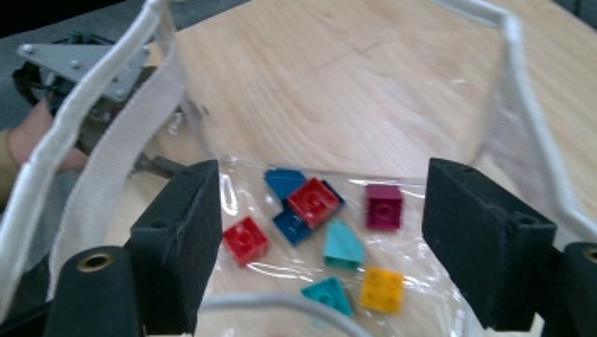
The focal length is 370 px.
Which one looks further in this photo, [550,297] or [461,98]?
[461,98]

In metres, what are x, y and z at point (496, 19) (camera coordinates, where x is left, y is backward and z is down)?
(-0.093, -0.171, -0.070)

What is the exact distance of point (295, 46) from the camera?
1.469ft

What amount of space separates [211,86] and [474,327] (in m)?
0.354

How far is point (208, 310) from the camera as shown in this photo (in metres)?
0.314

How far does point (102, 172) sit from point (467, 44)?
1.371 ft

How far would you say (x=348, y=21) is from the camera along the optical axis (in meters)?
0.463

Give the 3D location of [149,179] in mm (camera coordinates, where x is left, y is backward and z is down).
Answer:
(154, -374, 11)

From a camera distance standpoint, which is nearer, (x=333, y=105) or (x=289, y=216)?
(x=289, y=216)

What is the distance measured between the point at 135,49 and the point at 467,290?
0.596 ft

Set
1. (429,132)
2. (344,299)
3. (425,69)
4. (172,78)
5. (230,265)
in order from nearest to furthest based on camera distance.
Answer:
1. (172,78)
2. (344,299)
3. (230,265)
4. (429,132)
5. (425,69)

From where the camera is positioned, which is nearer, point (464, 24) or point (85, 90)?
point (85, 90)

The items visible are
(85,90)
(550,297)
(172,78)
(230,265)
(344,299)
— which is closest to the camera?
(550,297)

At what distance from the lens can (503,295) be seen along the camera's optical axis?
0.074 meters

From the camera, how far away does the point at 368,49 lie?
0.439m

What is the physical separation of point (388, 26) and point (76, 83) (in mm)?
355

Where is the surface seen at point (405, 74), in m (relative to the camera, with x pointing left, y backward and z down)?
(-0.123, -0.420, -0.108)

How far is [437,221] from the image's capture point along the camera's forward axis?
97 millimetres

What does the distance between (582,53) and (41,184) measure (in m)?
0.530

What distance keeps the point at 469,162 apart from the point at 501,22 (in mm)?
218

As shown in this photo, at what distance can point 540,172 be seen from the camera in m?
0.154

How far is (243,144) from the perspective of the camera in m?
0.388

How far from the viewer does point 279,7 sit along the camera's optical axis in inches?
18.88
